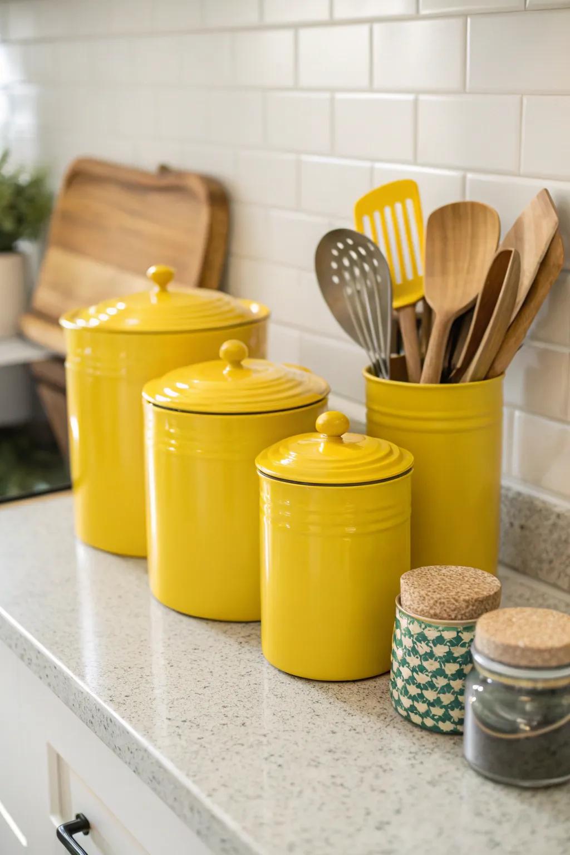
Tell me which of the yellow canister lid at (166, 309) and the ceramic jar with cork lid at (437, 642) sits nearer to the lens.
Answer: Pretty sure it's the ceramic jar with cork lid.
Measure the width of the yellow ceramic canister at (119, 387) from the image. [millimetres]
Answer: I'd say 161 mm.
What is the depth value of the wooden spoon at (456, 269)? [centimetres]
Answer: Approximately 120.4 cm.
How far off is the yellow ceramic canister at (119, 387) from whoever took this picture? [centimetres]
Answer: 126.9 cm, roughly.
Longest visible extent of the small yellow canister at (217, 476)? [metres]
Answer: Estimated 0.205 m.
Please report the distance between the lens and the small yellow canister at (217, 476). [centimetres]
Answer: The depth is 116.1 cm.
